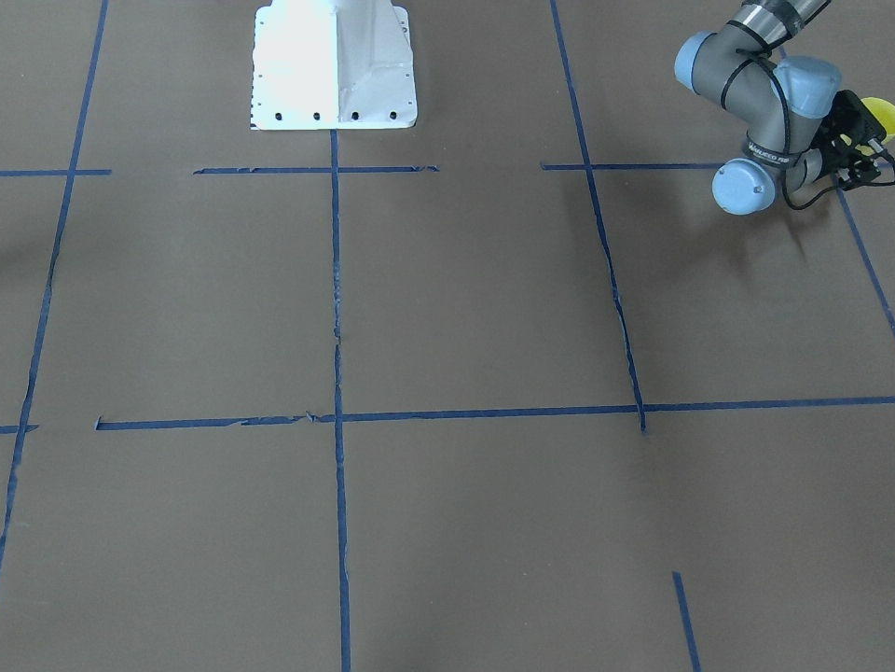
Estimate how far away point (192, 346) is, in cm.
87.4
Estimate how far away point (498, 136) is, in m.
1.041
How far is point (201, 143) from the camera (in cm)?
101.1
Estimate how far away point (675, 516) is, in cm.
80.6
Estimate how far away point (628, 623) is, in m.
0.747
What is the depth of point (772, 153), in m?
0.823
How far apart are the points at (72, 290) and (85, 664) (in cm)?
47.4
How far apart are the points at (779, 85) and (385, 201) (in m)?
0.525
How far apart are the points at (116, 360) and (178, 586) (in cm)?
30.3
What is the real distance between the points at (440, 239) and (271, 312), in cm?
27.4
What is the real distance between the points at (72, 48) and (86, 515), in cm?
77.7
